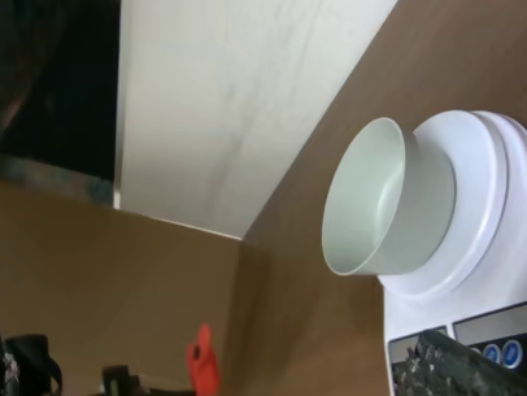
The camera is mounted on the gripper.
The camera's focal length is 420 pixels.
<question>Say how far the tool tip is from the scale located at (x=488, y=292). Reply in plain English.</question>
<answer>Distance from the fingertips to the scale located at (x=488, y=292): 22.6 centimetres.</answer>
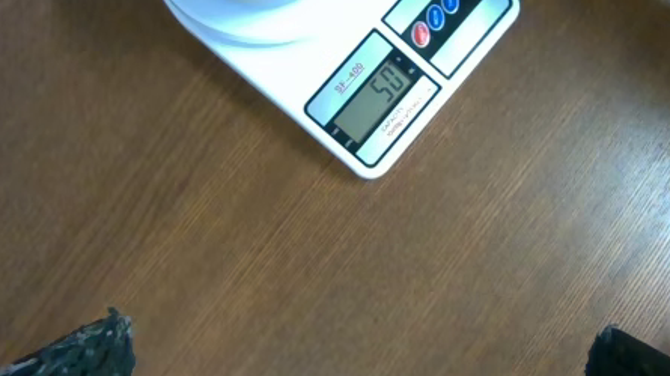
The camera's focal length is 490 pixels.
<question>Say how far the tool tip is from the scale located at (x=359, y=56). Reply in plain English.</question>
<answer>Distance from the fingertips to the scale located at (x=359, y=56): 22.8 centimetres.</answer>
